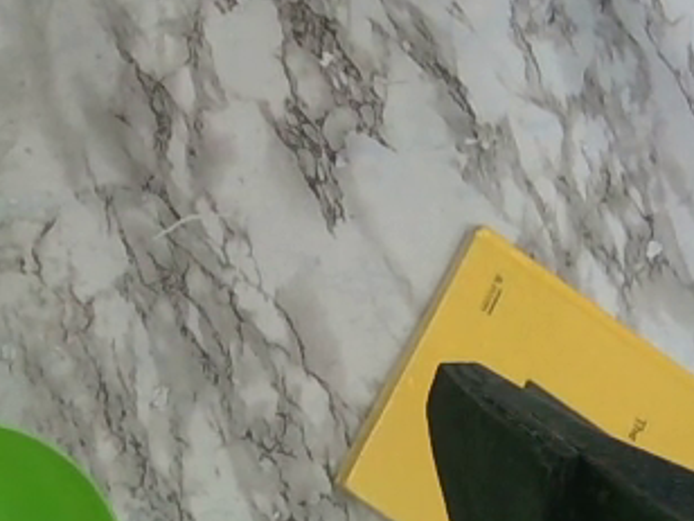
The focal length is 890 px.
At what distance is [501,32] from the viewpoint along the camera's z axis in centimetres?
50.4

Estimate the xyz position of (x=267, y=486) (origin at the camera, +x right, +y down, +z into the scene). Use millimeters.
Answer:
(-36, 99, 390)

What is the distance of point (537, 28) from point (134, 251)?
0.27 meters

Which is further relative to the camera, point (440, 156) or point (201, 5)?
point (440, 156)

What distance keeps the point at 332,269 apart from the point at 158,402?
10.6cm

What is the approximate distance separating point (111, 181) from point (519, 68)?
0.24 metres

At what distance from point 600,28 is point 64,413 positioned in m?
0.37

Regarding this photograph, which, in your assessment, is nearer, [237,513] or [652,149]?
[237,513]

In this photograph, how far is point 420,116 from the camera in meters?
0.47

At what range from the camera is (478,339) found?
435mm

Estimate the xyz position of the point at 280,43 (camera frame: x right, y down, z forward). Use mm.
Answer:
(-34, -109, 449)

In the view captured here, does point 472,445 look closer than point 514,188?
Yes

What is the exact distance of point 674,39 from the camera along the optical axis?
553 mm

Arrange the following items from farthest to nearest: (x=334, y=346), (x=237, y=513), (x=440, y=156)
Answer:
(x=440, y=156) > (x=334, y=346) > (x=237, y=513)

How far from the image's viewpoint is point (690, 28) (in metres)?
0.56

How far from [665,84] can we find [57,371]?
38.0 cm

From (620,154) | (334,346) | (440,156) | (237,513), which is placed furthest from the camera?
(620,154)

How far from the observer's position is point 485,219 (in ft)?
1.54

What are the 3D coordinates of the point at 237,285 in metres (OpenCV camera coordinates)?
(-0.051, 0.011, 0.408)

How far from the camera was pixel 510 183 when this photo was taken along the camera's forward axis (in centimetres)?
48.1

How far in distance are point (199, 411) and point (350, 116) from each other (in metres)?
0.17

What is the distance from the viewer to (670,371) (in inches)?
18.58

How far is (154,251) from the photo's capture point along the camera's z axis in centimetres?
39.6
